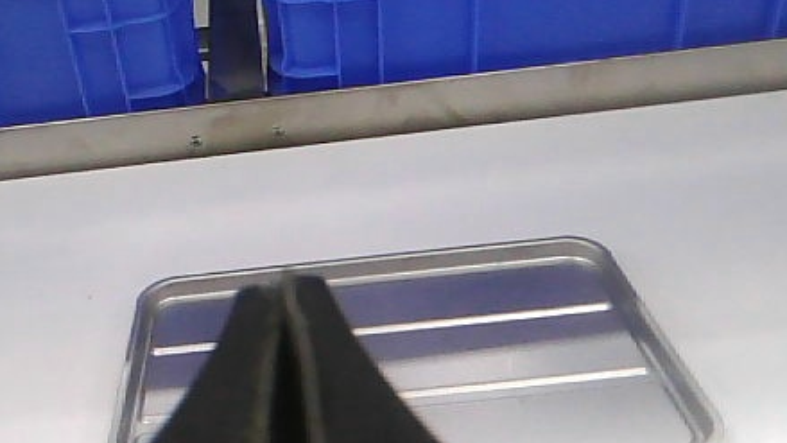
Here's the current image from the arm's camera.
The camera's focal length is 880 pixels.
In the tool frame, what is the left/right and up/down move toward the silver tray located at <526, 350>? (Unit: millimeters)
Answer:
Right: 110 millimeters, down: 169 millimeters
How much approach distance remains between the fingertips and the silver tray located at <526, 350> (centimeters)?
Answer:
About 23.5 centimeters
